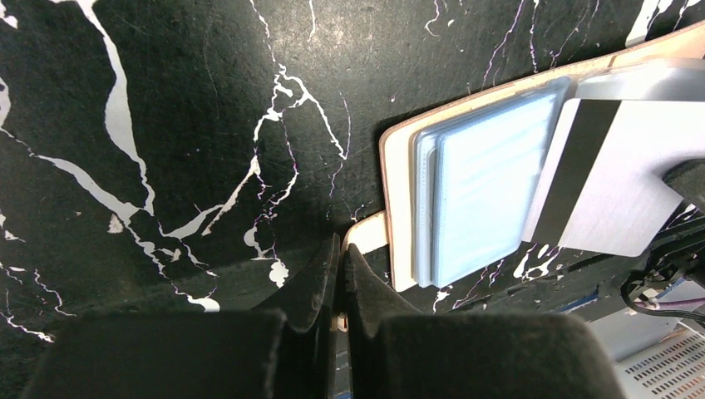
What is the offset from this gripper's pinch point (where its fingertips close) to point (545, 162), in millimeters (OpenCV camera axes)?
(88, -35, 4)

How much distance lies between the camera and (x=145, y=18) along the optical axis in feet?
0.276

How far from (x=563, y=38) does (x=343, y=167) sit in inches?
3.78

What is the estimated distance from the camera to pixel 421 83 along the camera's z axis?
123mm

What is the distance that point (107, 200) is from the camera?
108 mm

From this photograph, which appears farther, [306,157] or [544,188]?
[544,188]

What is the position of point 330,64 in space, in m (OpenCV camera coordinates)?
(-0.005, -0.041, 0.107)

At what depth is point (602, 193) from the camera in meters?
0.154

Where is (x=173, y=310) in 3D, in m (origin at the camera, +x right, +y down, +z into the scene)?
(-0.071, 0.044, 0.148)

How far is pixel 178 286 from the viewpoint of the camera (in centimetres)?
14.1

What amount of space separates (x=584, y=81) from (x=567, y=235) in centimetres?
7.8

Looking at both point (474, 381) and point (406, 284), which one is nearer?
point (474, 381)

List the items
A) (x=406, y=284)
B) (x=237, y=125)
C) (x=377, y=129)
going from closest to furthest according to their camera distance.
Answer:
(x=237, y=125) → (x=377, y=129) → (x=406, y=284)

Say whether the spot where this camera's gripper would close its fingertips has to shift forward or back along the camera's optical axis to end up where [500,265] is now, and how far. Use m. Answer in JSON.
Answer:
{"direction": "forward", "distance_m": 0.083}

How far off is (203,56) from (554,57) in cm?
12.8

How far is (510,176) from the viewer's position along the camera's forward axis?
0.151 meters

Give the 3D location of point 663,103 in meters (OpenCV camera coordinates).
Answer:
(0.112, -0.035, 0.126)

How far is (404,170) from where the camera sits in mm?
140

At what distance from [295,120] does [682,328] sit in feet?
2.924

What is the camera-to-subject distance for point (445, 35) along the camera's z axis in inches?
4.53

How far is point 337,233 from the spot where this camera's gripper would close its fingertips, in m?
0.007

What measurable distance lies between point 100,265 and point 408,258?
4.99 inches

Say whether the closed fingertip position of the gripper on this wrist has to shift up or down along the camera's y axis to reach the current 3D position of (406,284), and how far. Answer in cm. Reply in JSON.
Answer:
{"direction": "down", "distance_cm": 2.5}

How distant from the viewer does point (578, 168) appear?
0.150m

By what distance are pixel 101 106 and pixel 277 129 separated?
4.7 centimetres

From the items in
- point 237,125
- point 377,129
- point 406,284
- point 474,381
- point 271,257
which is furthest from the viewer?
point 406,284

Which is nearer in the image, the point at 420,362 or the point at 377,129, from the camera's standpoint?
the point at 420,362
